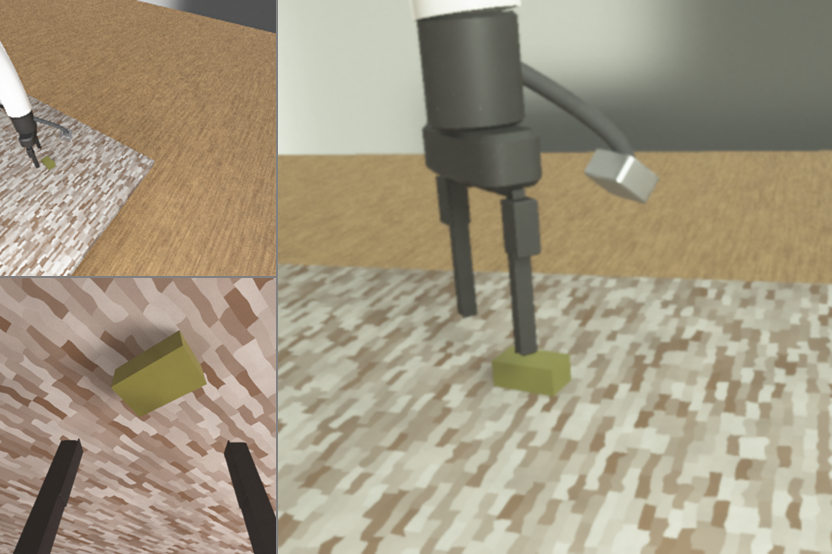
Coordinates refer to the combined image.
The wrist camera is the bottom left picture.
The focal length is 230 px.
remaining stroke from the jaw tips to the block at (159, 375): 2.6 cm
